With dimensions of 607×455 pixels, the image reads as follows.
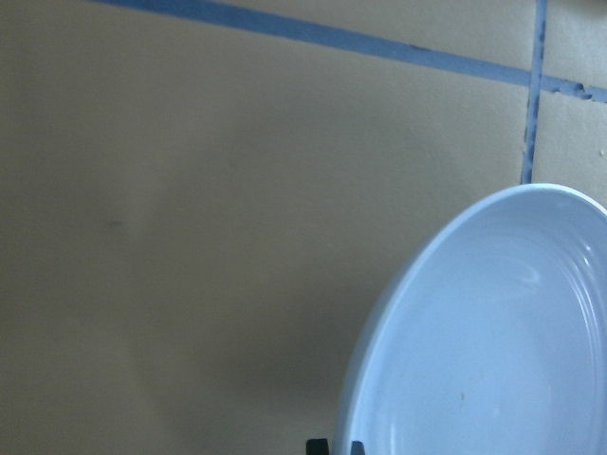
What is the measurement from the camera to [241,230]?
0.204 metres

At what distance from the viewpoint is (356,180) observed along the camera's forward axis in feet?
0.752

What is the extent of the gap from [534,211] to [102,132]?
0.187 metres

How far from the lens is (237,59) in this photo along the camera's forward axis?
196mm

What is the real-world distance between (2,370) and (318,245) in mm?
142

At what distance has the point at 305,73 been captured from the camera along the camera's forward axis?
0.211 metres

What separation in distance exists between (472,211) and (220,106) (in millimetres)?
117

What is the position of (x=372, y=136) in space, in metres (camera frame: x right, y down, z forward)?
(0.036, -0.049, 0.231)

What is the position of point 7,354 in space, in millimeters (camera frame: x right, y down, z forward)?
(-113, 48, 167)

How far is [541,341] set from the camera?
215 mm

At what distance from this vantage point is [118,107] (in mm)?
177

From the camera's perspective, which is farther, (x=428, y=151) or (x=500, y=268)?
(x=428, y=151)

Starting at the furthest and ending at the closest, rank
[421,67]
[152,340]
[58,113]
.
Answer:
[421,67] > [152,340] > [58,113]

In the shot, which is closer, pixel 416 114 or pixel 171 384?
pixel 171 384

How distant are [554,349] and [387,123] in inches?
5.59

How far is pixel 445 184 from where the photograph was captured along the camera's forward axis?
256 mm

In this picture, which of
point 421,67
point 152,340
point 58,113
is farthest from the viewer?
point 421,67

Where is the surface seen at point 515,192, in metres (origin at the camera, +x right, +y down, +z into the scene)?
(0.090, -0.016, 0.188)

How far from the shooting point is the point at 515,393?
20.9 cm

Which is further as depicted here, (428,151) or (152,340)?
(428,151)

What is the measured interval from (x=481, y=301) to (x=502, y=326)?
19mm

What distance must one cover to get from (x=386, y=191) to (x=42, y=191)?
6.34 inches

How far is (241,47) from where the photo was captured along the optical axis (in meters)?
0.196
